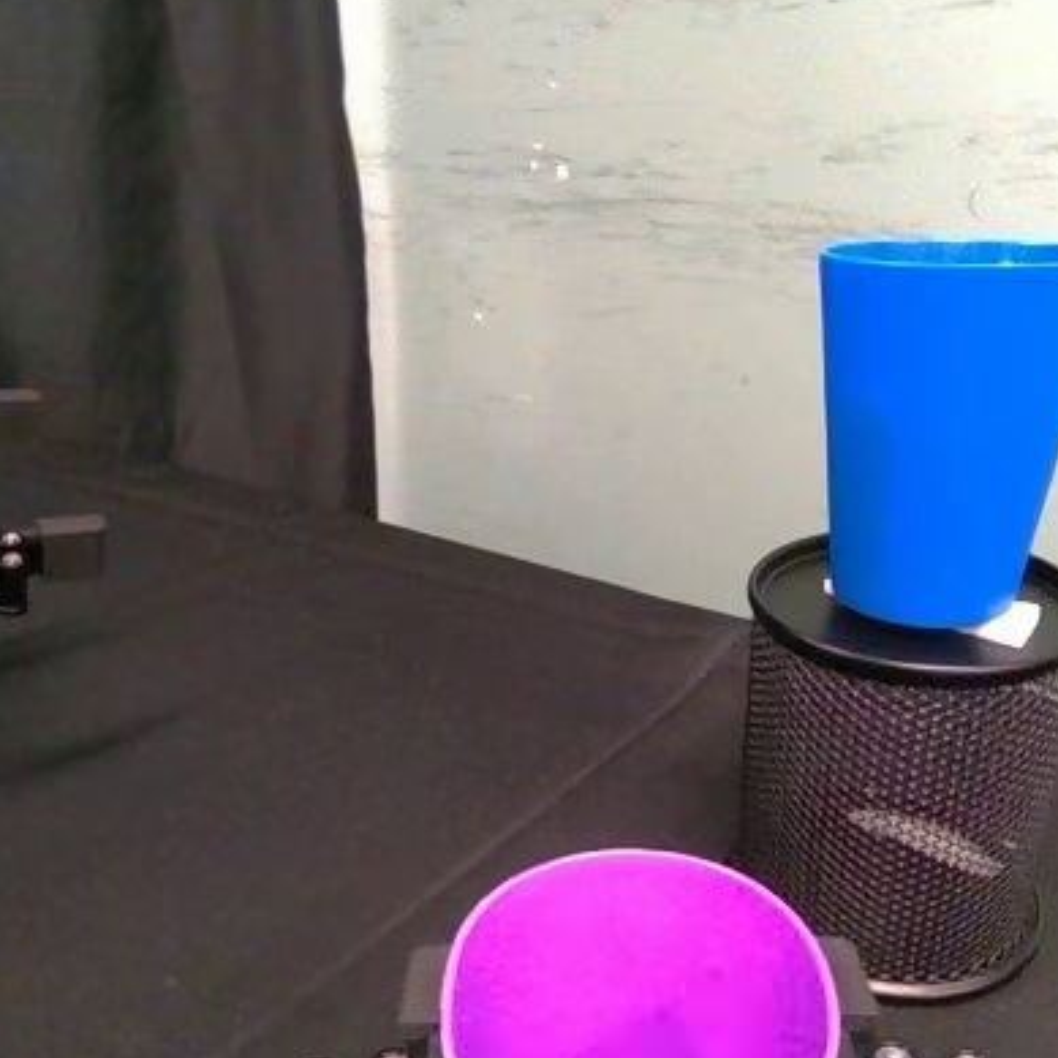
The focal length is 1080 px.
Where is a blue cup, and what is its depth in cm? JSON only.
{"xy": [956, 341], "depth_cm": 21.3}
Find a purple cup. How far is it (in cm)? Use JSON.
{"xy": [637, 1002], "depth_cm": 17.0}
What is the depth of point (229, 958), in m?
0.289
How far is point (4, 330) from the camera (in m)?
0.765
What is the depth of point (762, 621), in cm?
26.5
